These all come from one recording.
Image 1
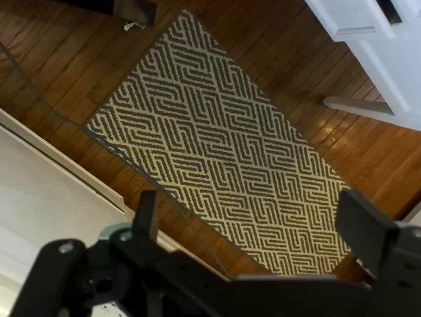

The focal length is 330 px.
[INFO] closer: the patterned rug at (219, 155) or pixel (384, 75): pixel (384, 75)
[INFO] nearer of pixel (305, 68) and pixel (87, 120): pixel (87, 120)
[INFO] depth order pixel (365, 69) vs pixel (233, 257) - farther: pixel (233, 257)
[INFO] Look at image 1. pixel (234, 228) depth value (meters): 1.62
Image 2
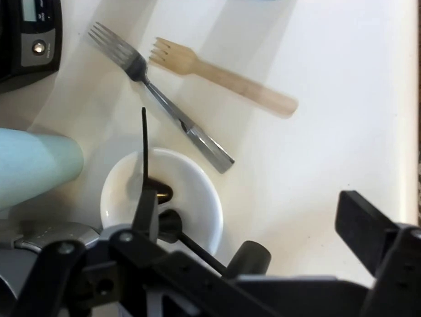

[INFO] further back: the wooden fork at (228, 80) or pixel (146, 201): wooden fork at (228, 80)
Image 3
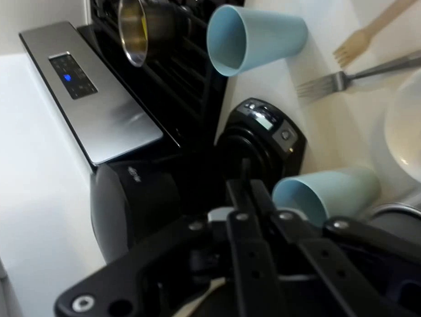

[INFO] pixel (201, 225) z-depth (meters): 0.12
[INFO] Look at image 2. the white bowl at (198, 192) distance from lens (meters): 0.32
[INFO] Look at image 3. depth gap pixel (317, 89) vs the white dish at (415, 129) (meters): 0.12
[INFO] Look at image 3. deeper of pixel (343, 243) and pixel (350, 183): pixel (350, 183)
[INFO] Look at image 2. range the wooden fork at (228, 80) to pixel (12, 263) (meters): 0.24
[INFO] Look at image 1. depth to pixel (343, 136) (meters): 1.68
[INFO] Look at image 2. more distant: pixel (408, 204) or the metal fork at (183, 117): metal fork at (183, 117)
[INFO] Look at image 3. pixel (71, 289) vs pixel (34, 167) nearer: pixel (71, 289)
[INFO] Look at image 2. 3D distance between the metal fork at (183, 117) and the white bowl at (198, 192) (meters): 0.08
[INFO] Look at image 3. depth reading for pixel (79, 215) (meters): 0.85
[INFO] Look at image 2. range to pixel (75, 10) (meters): 0.37
